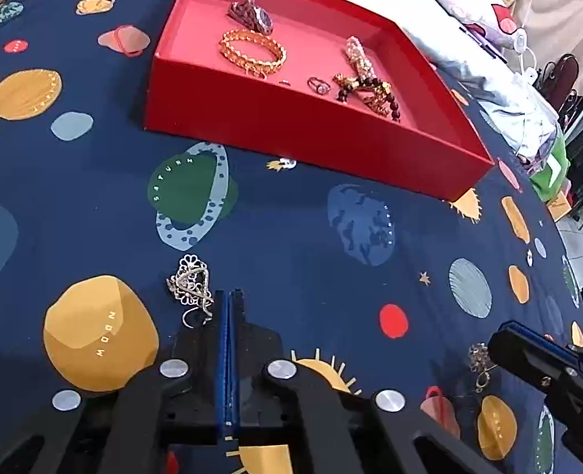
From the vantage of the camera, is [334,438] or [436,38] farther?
[436,38]

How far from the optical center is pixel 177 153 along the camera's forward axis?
0.176 metres

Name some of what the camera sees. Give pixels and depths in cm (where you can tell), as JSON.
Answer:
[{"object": "red tray", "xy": [302, 128], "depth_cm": 18.6}, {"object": "silver filigree earring", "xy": [192, 281], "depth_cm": 14.4}, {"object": "navy planet cloth", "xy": [3, 193], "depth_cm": 12.1}, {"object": "gold bracelet", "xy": [252, 47]}]

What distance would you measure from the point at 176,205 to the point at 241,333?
8.7 cm

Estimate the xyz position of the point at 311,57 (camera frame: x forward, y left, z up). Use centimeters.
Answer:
(30.0, -2.5, 16.9)

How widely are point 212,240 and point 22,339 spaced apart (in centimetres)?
9.6

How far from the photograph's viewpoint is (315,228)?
0.190 metres

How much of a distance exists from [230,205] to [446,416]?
0.169 metres

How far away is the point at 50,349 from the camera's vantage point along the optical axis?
4.07 inches

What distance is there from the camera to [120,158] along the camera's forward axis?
16.0 cm

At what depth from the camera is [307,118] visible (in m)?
0.180

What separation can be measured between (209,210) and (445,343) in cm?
15.8

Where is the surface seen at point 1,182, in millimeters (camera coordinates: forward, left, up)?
(122, 137, 24)

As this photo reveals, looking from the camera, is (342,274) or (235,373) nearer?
(235,373)

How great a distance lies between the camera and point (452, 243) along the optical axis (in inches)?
9.45

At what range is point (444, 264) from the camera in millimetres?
225

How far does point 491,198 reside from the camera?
0.311 metres

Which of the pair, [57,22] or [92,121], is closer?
[92,121]
